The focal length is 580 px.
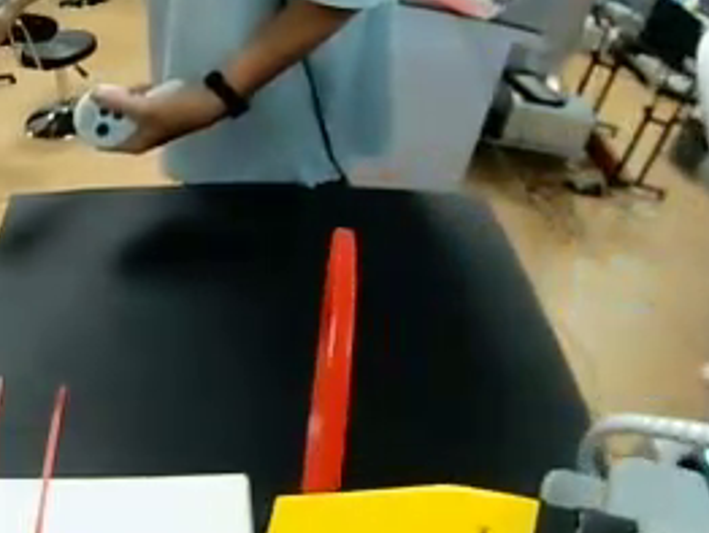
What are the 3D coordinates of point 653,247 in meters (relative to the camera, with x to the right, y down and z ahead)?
(1.373, -0.140, 2.399)

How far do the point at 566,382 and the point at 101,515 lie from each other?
521 mm

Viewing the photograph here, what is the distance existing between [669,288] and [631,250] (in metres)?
0.235

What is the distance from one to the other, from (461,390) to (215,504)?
0.324 meters

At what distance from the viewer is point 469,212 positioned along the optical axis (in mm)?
828

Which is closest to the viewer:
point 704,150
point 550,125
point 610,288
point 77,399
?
point 77,399

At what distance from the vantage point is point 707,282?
2.334 metres

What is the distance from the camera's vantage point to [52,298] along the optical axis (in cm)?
57.5

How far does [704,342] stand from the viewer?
6.654 feet

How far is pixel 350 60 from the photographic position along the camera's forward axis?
2.326ft

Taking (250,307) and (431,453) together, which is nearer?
(431,453)

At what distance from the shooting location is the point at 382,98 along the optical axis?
0.767 m

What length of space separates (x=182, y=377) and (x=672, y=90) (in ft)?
14.900

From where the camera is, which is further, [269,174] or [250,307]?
[269,174]

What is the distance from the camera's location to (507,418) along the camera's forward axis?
58.0 centimetres

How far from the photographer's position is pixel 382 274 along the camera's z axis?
0.695 metres

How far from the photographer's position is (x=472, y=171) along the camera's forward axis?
244.2 cm

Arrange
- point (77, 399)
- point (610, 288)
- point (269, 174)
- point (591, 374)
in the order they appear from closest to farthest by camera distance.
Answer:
point (77, 399)
point (269, 174)
point (591, 374)
point (610, 288)

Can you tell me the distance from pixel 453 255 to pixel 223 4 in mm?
423

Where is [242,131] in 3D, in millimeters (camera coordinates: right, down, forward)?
(-144, -183, 739)

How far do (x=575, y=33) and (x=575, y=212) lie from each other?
84.5 centimetres

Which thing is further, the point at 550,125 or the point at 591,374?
the point at 550,125

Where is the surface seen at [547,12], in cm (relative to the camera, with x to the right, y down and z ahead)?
(86.5, -117.0, 230.1)
